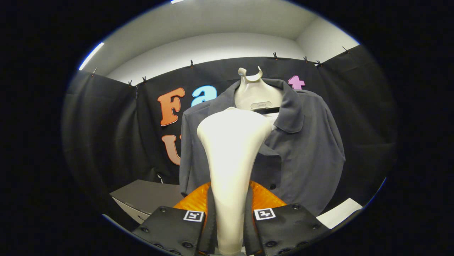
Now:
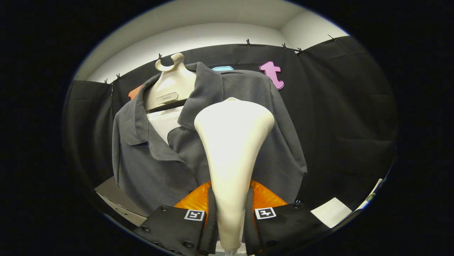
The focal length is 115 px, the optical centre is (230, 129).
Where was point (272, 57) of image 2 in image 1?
[296, 71]
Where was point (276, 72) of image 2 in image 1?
[301, 86]
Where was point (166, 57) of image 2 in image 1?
[197, 65]
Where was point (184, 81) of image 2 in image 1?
[269, 93]
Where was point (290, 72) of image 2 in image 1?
[313, 86]
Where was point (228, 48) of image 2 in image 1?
[259, 61]
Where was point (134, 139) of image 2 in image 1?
hidden
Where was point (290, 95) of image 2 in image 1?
hidden
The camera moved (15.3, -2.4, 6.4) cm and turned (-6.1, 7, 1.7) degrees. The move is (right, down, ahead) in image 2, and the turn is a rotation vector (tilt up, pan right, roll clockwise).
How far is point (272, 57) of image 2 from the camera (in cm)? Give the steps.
In image 1: (296, 71)
Lens distortion: too large to triangulate
Depth ≈ 75.9 cm
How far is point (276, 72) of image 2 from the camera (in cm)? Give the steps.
In image 1: (301, 86)
Lens distortion: too large to triangulate
Depth ≈ 78.8 cm
